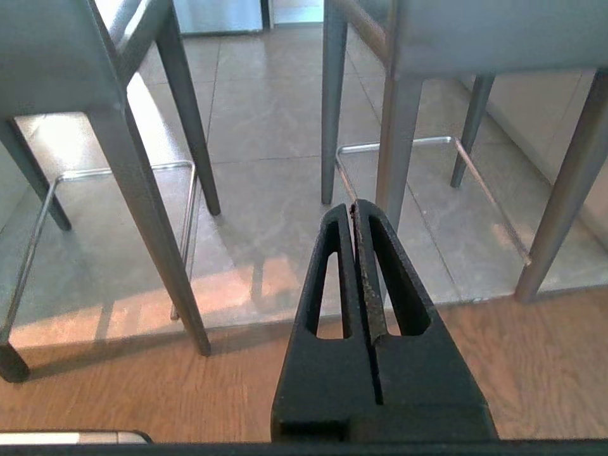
delta depth the point at x=222, y=359 vs the point at x=123, y=124 (mm)? Leave out the unit.
337
Camera-to-point at x=516, y=31 range (mm)? Leave out the unit.
466
Length of the straight line joining the point at x=516, y=31 and the point at x=463, y=258 (mm)? Leave out the unit.
608
What's the range from the camera to the point at x=269, y=341 (mm)? Leave out the unit.
828
I'd like to know the distance between the point at x=123, y=124 and the point at x=269, y=341. (Unit: mm) Leave out the unit.
520
checking depth order, the point at x=463, y=258 or the point at x=210, y=375 nearer the camera?
point at x=210, y=375
What's the distance to the point at x=64, y=401 from the camera position (mm)? Leave out the unit.
752
